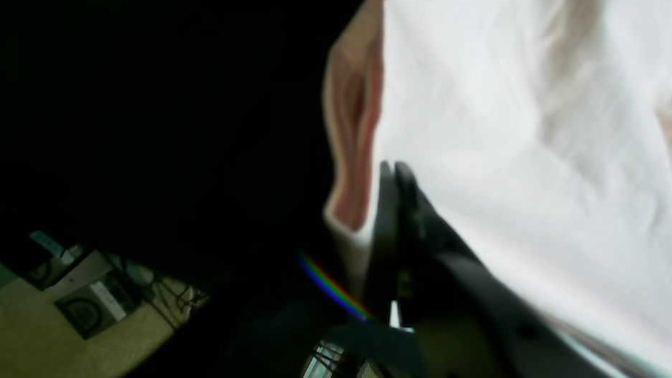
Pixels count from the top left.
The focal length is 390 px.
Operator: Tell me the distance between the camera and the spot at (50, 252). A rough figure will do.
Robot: ~0.78 m
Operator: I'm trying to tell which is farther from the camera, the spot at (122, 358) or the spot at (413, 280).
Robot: the spot at (122, 358)
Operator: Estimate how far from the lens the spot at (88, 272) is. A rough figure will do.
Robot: ~0.79 m
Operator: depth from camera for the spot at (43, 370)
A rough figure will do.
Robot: ~0.79 m
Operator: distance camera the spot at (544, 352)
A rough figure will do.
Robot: ~0.06 m
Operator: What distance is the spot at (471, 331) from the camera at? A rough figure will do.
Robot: ~0.07 m
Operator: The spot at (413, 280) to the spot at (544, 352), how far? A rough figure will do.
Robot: ~0.04 m
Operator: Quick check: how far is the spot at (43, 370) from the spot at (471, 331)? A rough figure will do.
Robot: ~0.99 m
